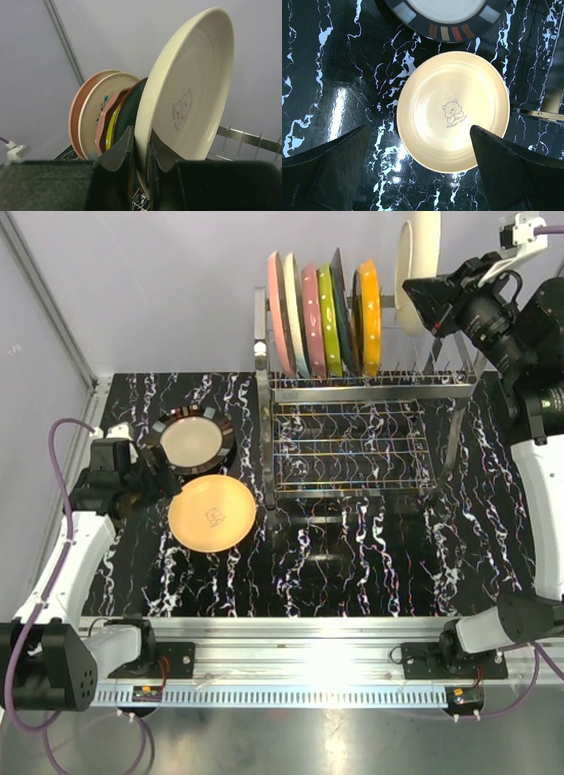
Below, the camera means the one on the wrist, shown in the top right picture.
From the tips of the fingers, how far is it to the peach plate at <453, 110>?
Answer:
roughly 16.0 centimeters
